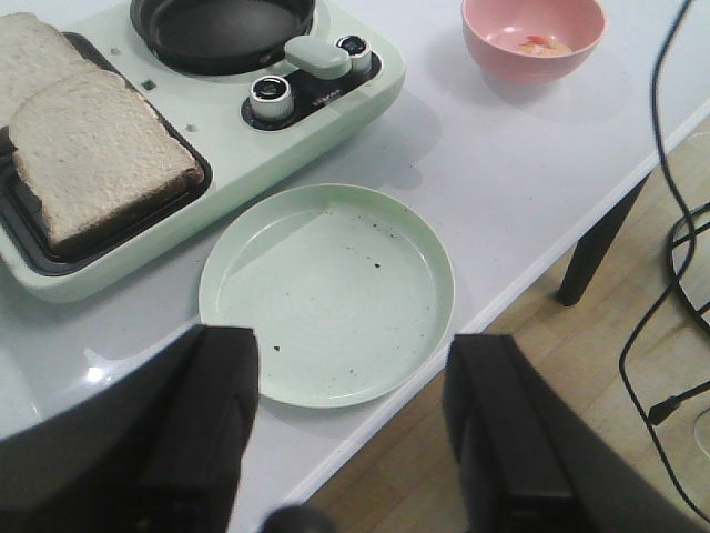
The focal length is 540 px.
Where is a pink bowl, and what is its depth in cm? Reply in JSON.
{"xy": [496, 24], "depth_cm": 56.7}
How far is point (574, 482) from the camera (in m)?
0.07
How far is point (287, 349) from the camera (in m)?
0.39
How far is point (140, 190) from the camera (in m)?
0.35
